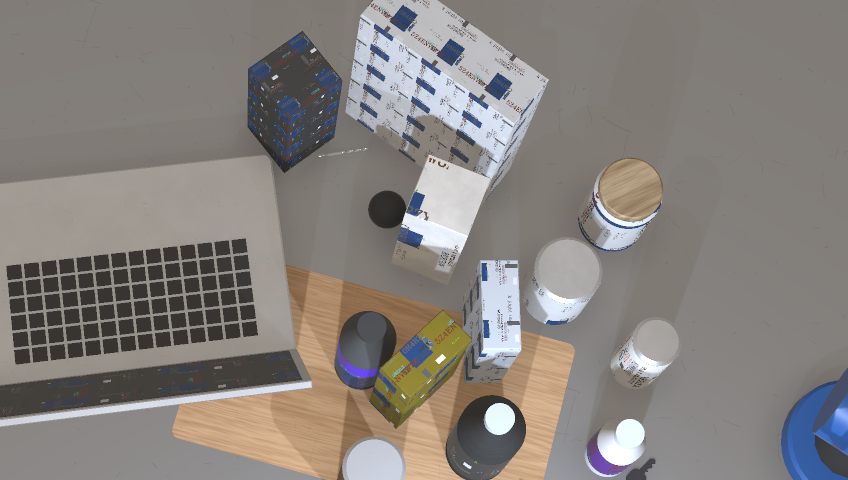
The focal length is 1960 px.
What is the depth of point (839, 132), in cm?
229.4
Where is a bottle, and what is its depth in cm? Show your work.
Position in the image: (485, 438)
Edges: (458, 419), (511, 458)
Span in the image = sqrt((511 - 458)^2 + (458 - 419)^2) = 66 px
True span: about 6.7 cm
Depth = focal length * true span / span in the image = 1960 * 6.7 / 66 = 199.0 cm
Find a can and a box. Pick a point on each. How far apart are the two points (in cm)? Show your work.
Can: at (561, 280), depth: about 210.0 cm
Box: at (439, 219), depth: about 200.9 cm
Difference across the image: about 14.6 cm
Depth difference = 210.0 - 200.9 = 9.1 cm
Total distance = sqrt(difference across the image^2 + depth difference^2) = sqrt(14.6^2 + 9.1^2) = 17.2 cm
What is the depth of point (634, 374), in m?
2.12
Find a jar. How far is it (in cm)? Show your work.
Position in the image: (620, 204)
Edges: (592, 185), (648, 223)
Span in the image = sqrt((648 - 592)^2 + (223 - 185)^2) = 68 px
True span: about 7.2 cm
Depth = focal length * true span / span in the image = 1960 * 7.2 / 68 = 207.5 cm
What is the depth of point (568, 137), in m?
2.26
